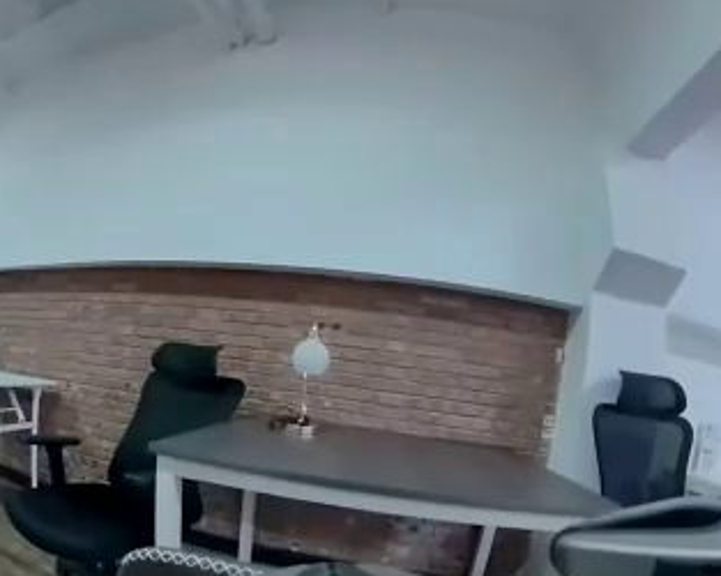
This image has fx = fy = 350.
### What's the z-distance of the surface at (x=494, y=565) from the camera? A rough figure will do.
Approx. 1.2 m

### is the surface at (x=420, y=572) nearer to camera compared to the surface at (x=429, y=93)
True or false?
True

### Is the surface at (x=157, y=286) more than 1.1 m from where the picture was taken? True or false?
True

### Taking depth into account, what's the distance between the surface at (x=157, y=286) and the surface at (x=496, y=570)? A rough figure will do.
Approx. 2.2 m

